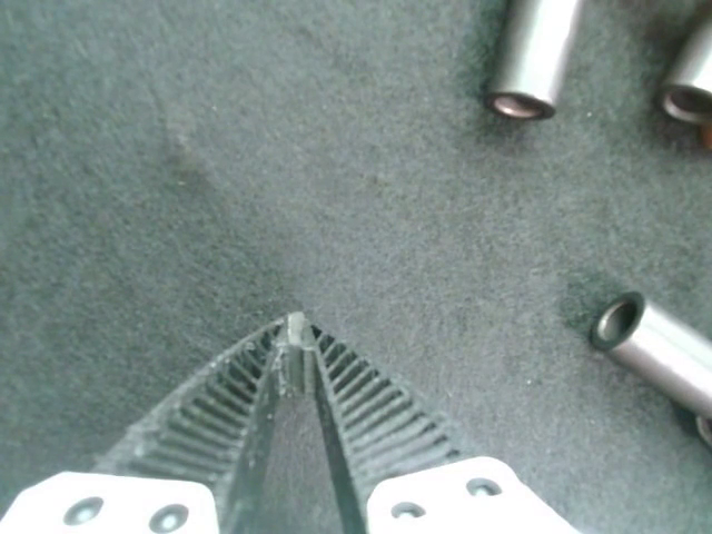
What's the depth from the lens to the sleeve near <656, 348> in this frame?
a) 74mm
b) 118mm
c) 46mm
b)
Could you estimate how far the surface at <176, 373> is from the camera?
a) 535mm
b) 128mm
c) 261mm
b)
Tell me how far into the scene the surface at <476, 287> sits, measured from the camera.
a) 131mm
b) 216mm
a)
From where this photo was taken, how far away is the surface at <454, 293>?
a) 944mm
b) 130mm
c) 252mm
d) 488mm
b)
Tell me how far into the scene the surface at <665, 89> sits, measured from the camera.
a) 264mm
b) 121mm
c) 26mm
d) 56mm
b)
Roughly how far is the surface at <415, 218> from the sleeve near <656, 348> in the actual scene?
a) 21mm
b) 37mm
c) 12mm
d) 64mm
d)
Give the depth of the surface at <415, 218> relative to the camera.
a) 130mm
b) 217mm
a)
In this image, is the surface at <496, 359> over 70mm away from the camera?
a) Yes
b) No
a)
